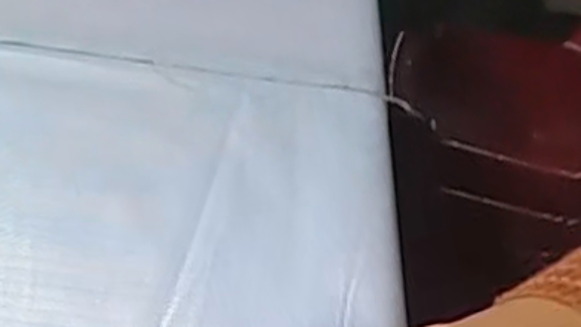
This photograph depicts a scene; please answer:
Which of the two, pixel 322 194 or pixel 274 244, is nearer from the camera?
pixel 274 244

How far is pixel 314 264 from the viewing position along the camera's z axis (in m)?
0.37

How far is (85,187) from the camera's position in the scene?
38.7cm

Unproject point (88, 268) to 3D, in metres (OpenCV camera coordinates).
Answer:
(-0.075, 0.039, 0.340)

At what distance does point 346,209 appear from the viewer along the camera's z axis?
0.41m

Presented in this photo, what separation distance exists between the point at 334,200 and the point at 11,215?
5.47 inches

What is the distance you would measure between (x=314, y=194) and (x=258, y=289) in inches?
3.10

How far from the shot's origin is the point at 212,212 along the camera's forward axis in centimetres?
38.7

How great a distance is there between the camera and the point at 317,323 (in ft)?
1.10

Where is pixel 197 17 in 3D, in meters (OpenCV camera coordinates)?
(-0.066, -0.104, 0.666)

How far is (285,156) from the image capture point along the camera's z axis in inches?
17.21

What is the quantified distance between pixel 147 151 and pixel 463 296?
25.78 inches

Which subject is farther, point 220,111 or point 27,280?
point 220,111

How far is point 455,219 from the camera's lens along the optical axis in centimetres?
97.4

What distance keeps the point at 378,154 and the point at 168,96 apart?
10.7cm

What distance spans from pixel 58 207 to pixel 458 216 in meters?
0.66

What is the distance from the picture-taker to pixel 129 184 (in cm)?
39.4

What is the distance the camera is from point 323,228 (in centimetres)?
39.1

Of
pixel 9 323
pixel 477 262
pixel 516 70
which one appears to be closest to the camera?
pixel 9 323

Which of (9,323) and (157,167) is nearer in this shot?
(9,323)

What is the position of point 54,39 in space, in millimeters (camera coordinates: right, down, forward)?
(-124, -66, 487)

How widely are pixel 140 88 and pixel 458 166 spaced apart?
1.817 ft

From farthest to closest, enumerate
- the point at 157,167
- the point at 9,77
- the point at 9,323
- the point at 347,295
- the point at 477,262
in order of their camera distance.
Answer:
the point at 477,262 → the point at 9,77 → the point at 157,167 → the point at 347,295 → the point at 9,323
